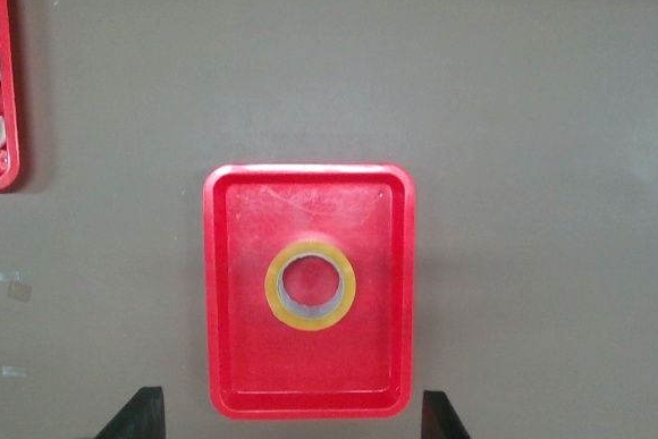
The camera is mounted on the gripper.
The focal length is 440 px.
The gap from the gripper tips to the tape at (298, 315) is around 379 millimetres.
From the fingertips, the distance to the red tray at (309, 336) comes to 437 millimetres.
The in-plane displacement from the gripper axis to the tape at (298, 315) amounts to 19 millimetres to the left and 76 millimetres down.
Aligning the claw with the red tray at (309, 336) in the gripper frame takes 9 millimetres to the left and 118 millimetres down.
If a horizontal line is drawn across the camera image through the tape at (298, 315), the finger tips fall below it.
